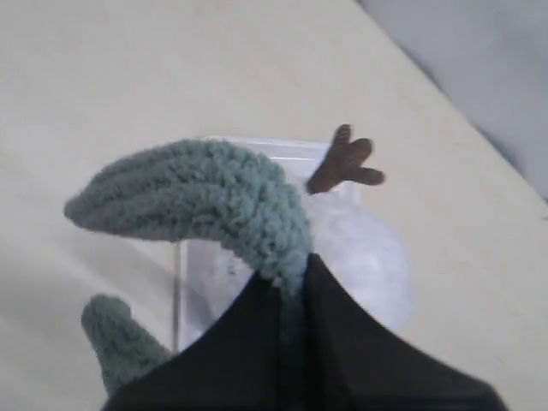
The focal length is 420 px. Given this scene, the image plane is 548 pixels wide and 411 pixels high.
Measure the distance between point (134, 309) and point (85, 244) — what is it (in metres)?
0.070

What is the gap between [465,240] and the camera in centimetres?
54.5

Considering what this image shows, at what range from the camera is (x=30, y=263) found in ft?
1.117

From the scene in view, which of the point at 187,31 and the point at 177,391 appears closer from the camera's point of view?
the point at 177,391

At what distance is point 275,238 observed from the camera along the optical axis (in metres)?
0.109

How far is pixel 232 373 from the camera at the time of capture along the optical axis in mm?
61

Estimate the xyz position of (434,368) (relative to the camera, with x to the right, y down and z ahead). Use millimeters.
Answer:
(23, 26, 62)

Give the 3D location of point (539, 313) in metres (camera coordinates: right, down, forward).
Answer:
(0.359, 0.169, 0.574)

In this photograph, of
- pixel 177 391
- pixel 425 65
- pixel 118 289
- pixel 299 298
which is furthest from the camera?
pixel 425 65

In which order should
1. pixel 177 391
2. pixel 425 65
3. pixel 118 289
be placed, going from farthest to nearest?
pixel 425 65 → pixel 118 289 → pixel 177 391

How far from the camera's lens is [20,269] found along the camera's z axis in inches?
13.27

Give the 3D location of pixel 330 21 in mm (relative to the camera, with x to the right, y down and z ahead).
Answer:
(69, -204, 519)

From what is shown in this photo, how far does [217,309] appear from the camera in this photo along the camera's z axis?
0.389 metres

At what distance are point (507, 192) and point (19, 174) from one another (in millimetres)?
587

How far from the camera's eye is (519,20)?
1.437 feet

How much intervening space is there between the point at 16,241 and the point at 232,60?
0.874 feet

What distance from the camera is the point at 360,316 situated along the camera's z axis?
8.2 cm

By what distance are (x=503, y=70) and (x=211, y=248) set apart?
1.291ft

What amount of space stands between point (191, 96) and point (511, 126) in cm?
41.8

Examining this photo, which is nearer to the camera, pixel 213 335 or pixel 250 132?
pixel 213 335

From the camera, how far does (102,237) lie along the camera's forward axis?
0.366 m

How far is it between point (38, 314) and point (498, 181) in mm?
569
